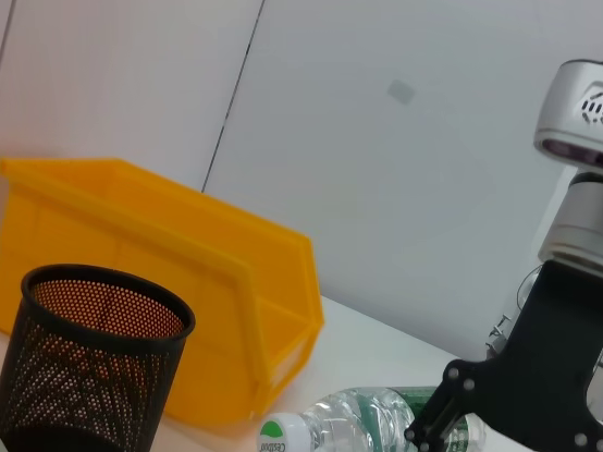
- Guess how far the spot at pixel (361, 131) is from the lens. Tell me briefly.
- Maybe 80.3 cm.
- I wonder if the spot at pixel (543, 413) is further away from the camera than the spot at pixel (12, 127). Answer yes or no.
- no
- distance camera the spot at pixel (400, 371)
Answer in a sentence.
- The spot at pixel (400, 371) sits about 65.4 cm away.
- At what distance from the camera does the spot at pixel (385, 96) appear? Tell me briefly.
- About 79.1 cm.
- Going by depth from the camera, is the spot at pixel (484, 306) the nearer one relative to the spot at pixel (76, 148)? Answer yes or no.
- no
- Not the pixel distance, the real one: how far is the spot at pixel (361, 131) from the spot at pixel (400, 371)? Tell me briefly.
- About 29.9 cm apart.
